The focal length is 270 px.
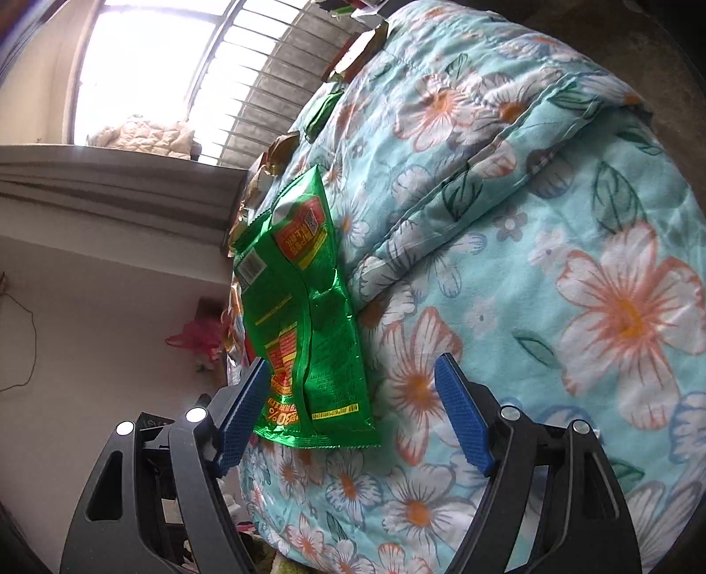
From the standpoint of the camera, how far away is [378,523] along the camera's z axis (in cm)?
12.3

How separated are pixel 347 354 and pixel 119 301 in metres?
1.588

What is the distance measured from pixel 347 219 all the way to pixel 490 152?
0.111m

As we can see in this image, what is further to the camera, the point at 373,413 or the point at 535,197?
the point at 373,413

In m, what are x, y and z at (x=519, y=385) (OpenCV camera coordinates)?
(0.066, 0.036, 0.086)

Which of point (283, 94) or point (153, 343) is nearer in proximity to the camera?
point (153, 343)

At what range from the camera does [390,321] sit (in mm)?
153

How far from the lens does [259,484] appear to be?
287mm

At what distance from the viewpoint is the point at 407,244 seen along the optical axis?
137mm

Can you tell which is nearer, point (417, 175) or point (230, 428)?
point (230, 428)

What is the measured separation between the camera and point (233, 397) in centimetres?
8.7

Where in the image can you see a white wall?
(110,309)

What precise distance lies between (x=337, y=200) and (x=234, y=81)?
7.294 ft

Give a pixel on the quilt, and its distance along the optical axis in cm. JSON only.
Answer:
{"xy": [552, 265], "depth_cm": 8.2}

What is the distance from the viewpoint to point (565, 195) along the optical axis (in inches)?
3.07

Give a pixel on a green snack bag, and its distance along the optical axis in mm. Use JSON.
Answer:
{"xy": [300, 318], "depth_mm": 226}

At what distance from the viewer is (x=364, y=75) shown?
0.203 metres

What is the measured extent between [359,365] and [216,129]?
249.0 cm

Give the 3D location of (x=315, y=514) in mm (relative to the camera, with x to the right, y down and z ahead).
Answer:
(-30, 194, 177)

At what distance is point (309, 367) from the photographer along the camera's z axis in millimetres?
191
